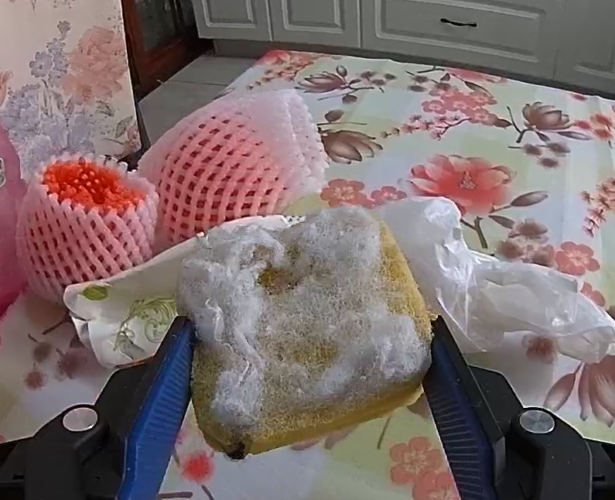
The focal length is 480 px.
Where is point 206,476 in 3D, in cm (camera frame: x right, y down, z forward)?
(-4.8, 10.8, 20.5)

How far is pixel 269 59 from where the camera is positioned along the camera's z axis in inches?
20.01

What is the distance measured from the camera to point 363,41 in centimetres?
168.0

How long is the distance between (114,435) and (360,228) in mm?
78

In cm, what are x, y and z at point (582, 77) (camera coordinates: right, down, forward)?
(97.3, -58.6, 139.7)

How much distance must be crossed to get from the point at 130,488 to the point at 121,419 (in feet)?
0.05

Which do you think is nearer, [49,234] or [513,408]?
[513,408]

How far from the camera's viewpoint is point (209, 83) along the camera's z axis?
183.7cm

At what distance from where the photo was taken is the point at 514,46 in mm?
1437

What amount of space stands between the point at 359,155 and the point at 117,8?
511 millimetres

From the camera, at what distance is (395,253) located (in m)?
0.12

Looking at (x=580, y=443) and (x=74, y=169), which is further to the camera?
(x=74, y=169)

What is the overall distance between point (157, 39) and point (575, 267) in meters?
2.14

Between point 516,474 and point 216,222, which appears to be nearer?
point 516,474

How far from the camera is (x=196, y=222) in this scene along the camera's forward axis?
26.4 centimetres

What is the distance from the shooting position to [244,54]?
76.78 inches

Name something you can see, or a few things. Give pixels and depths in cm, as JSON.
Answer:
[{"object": "crumpled plastic bag", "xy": [506, 289], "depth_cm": 20.4}, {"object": "worn yellow sponge", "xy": [305, 320], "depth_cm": 11.3}]

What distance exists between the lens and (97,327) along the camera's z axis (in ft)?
0.76
